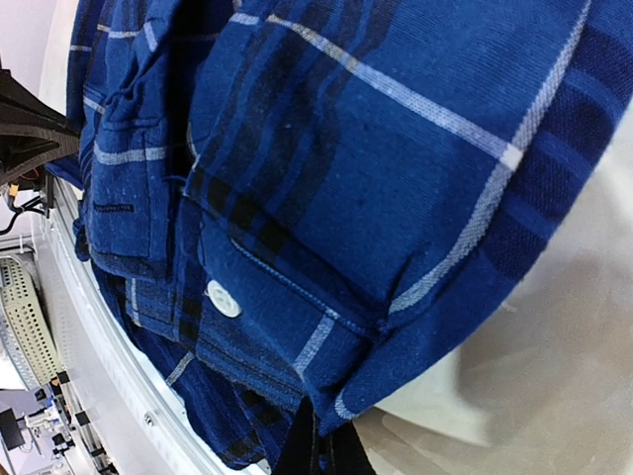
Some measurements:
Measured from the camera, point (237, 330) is 9.2 cm away.
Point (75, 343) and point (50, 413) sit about 292.6 cm from each other.
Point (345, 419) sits 6.9 cm from the camera.
